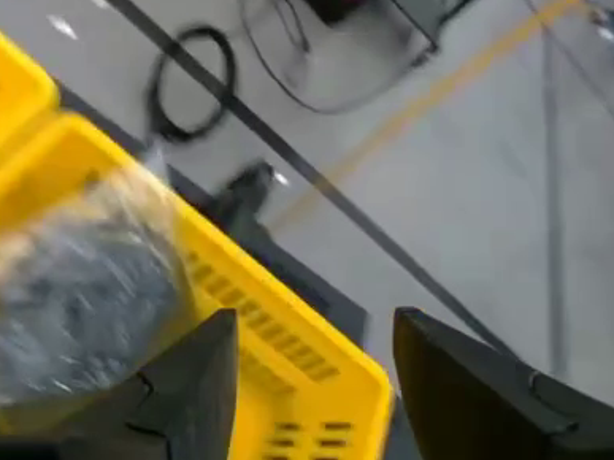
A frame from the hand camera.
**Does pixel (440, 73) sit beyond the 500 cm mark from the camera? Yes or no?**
No.

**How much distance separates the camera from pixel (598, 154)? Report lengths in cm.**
It's 375.8 cm away.

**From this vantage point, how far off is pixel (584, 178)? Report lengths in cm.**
Approximately 336.0 cm.

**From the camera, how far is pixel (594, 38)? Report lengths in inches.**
Its depth is about 205.0 in.

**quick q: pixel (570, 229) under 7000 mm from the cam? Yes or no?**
Yes.

